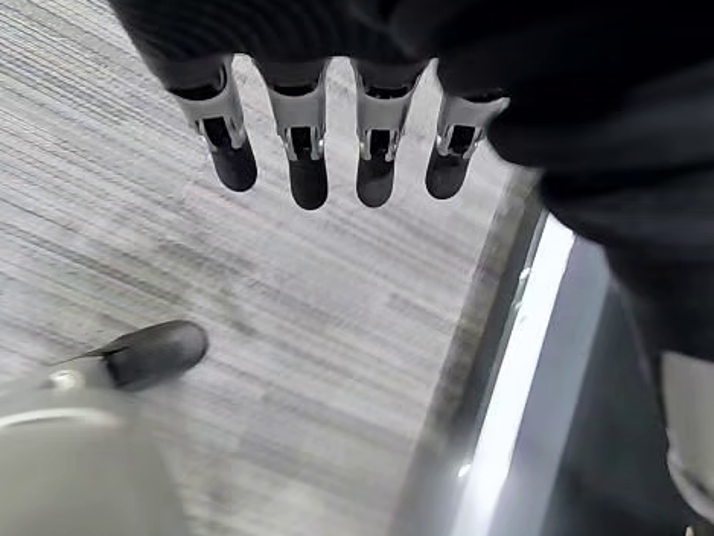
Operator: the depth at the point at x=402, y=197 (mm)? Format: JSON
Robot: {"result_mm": 612}
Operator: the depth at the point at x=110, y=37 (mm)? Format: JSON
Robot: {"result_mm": 520}
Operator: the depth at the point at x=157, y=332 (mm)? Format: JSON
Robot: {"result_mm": 485}
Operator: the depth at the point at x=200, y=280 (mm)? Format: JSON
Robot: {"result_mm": 525}
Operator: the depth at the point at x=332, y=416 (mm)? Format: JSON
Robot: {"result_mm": 554}
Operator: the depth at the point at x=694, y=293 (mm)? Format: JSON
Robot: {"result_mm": 66}
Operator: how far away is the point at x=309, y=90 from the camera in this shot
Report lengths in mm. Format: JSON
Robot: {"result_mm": 129}
